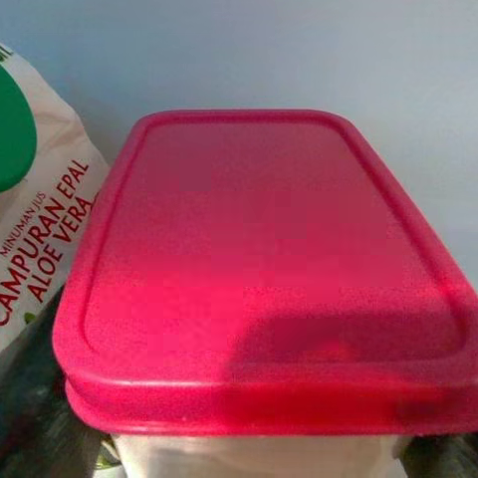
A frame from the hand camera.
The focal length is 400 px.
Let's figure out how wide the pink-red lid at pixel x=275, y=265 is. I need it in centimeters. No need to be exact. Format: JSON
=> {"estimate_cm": 6}
